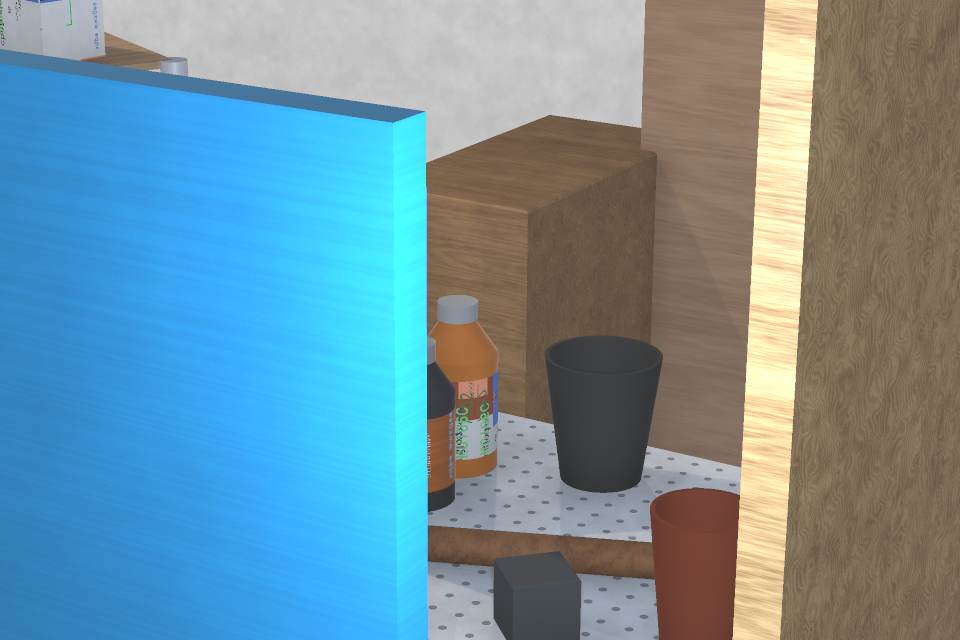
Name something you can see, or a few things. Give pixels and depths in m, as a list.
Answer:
- bottle (470, 383): 1.485 m

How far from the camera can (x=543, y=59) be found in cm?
420.9

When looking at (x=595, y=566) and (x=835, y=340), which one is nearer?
(x=835, y=340)

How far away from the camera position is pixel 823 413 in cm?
78.9

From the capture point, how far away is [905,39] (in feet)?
2.609

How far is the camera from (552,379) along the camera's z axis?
1471mm

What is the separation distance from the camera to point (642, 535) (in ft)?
4.643

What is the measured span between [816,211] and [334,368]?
18.8 centimetres

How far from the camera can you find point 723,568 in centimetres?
119.3

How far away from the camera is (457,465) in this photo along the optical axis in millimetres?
1504

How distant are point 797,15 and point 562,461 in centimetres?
80.8

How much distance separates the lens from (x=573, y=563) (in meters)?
1.343

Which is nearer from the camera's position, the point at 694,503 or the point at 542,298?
the point at 694,503

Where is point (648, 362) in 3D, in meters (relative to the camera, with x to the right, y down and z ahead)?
(0.125, 0.032, 1.502)

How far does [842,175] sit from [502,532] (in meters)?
0.641

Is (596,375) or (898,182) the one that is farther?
(596,375)

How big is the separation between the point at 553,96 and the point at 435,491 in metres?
2.848

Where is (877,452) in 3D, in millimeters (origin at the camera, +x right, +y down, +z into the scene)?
(168, 56, 855)
